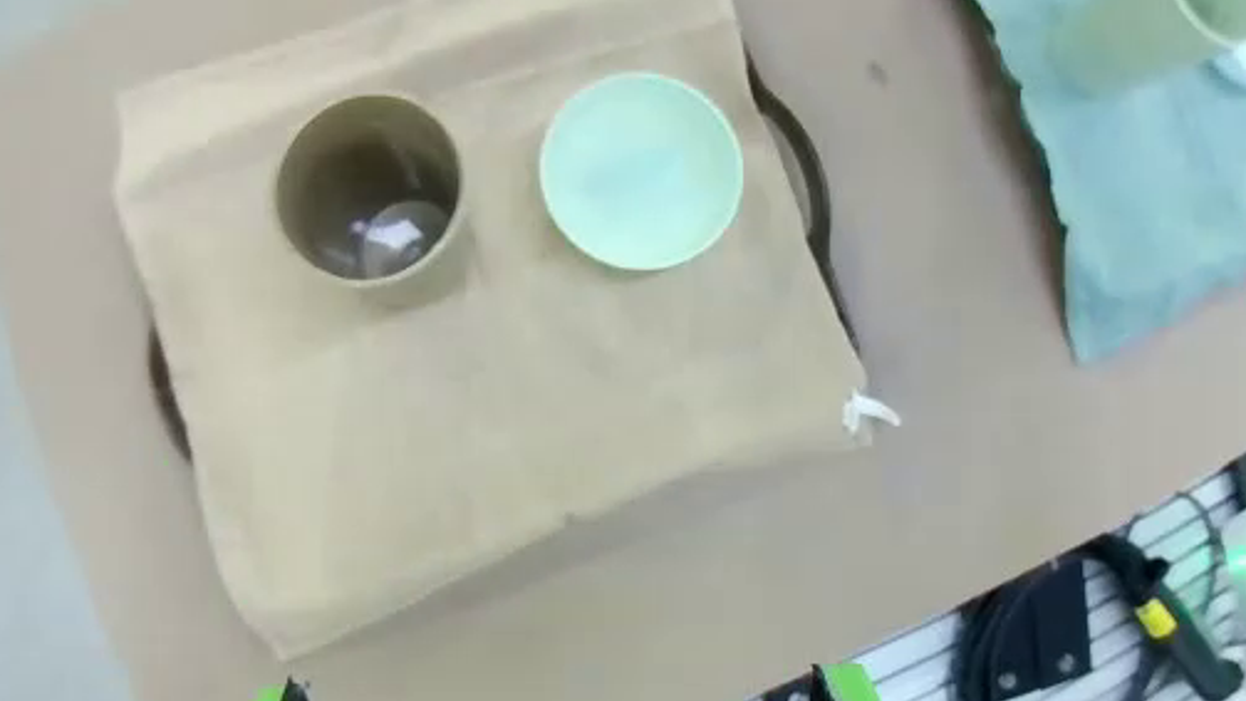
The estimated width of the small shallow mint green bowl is 11 centimeters.
